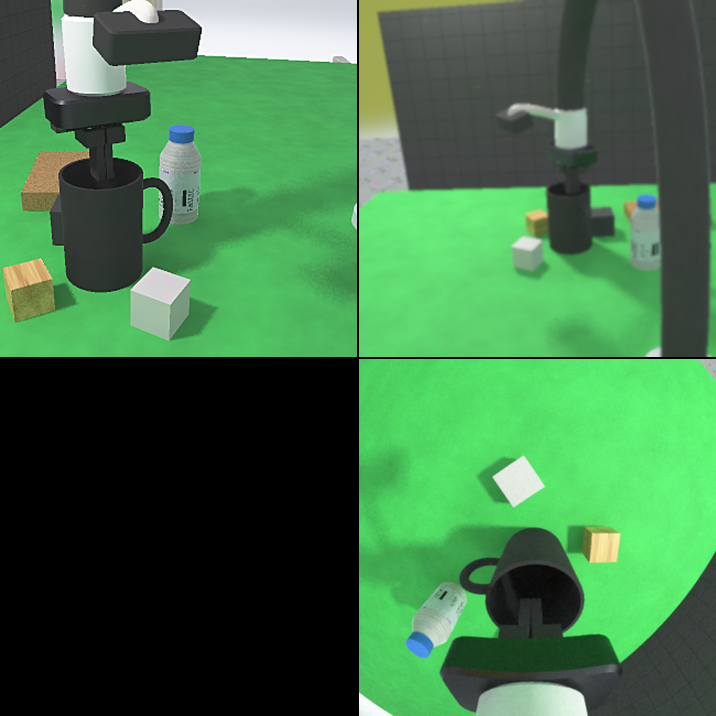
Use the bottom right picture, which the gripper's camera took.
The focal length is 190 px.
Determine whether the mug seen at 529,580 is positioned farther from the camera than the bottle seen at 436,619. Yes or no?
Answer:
yes
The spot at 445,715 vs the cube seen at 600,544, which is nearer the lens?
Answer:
the cube seen at 600,544
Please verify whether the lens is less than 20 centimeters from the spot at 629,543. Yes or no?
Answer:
no
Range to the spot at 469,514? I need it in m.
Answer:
0.232 meters
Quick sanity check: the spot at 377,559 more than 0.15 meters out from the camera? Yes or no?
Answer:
yes
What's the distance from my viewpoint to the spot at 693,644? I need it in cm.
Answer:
32.6 centimeters
